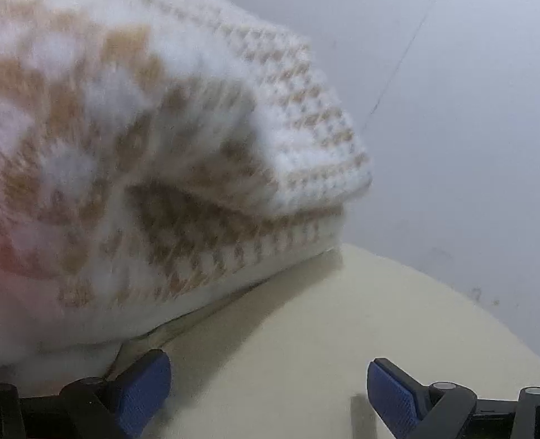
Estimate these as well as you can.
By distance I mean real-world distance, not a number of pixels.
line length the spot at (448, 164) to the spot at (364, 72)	0.339 metres
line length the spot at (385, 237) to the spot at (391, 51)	0.510 metres
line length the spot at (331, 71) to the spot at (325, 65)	0.028 metres
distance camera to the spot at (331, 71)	1.138 metres
